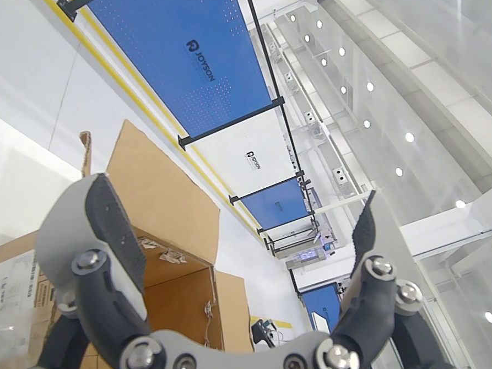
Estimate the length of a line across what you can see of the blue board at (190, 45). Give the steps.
Actual size ~ 91.0 cm
Edge pixels: (140, 71), (243, 18)
Apparent size = sqrt((243 - 140)**2 + (71 - 18)**2) = 116 px
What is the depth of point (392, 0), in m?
6.585
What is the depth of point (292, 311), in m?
5.329
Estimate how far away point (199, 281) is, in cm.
51.2
